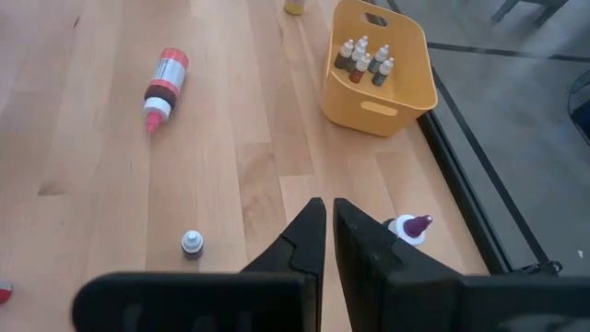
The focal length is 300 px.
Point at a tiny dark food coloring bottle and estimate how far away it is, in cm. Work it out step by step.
Location: (343, 58)
Edges: (339, 68), (350, 39)
Size in the image = sqrt((350 - 339)^2 + (68 - 39)^2) = 31 px
Real size ≈ 4.6 cm
Depth = focal length * real size / size in the image = 300 * 4.6 / 31 = 44.5 cm
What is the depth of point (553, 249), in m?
1.490
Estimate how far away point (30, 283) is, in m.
0.243
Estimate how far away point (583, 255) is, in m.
1.522
